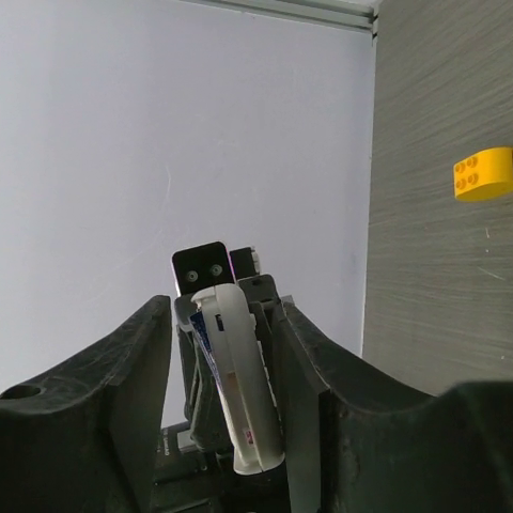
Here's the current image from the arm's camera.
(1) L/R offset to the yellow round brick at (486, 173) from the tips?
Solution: 22.9 cm to the right.
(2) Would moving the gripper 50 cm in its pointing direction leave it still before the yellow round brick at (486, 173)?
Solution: no
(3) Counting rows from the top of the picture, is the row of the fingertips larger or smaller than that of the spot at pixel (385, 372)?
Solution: The row number is smaller for the fingertips.
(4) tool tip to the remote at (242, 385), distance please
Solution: It measures 3.1 cm.
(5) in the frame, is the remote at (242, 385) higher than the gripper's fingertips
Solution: No.
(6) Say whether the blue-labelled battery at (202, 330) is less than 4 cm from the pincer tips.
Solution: yes
